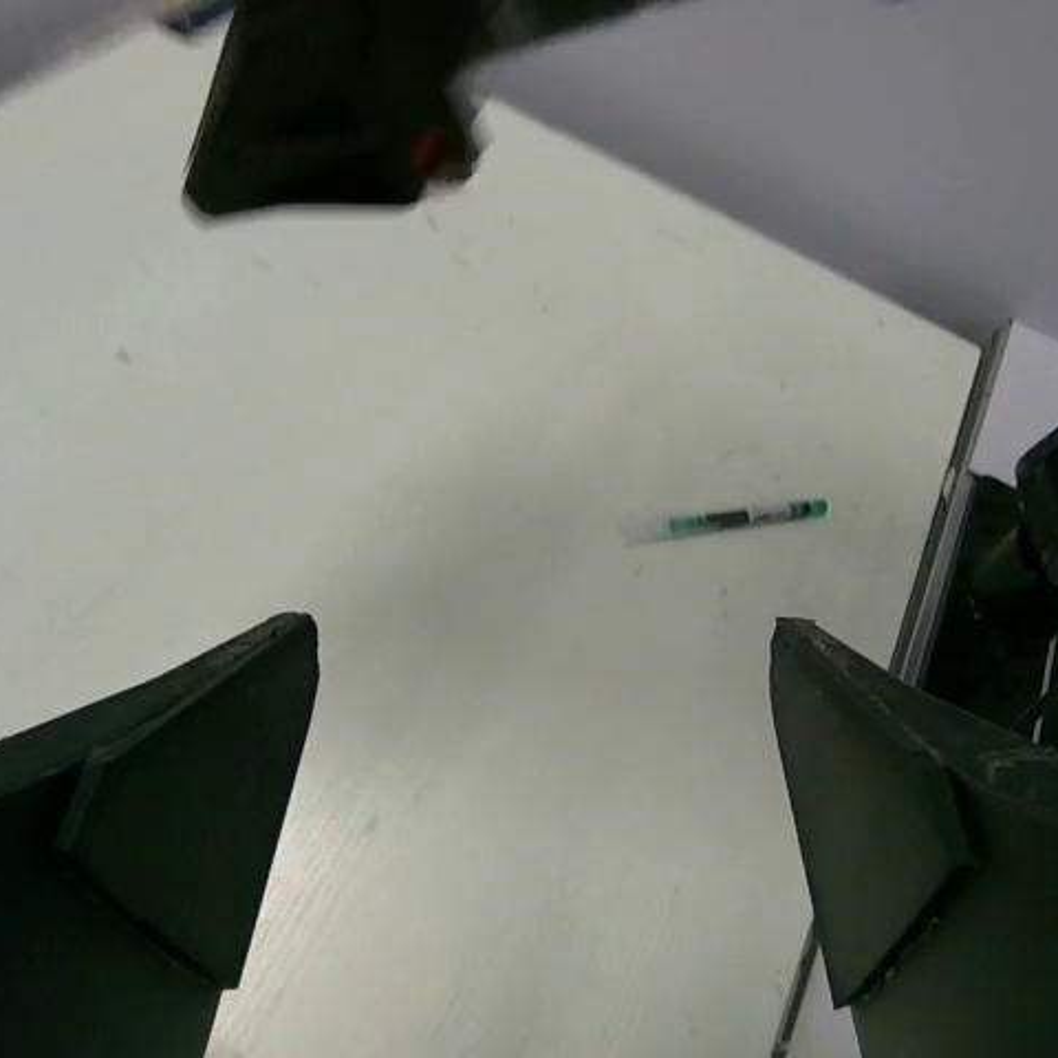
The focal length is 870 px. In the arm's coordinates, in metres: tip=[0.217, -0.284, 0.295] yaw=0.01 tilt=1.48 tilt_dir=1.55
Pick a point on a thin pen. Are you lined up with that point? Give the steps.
Thin pen: at (730, 521)
Going straight down, the gripper lands at: (408, 926)
Gap right in the picture ≈ 0.171 m
Gap up in the picture ≈ 0.236 m
Picture right, in the arm's axes = (cos(yaw), sin(yaw)) = (cos(0.01), sin(0.01)) = (1.000, 0.010)
Picture up, in the arm's axes = (-sin(yaw), cos(yaw)) = (-0.010, 1.000)
Move = gap right * picture right + gap up * picture up = 0.171 * (1.000, 0.010) + 0.236 * (-0.010, 1.000) = (0.169, 0.238) m
Goal = tip + move = (0.217, -0.284) + (0.169, 0.238) = (0.386, -0.046) m
Distance to move = sqrt(0.169^2 + 0.238^2) = 0.292 m
Lined up (within 0.02 m)? 0.292 >= 0.02, so no
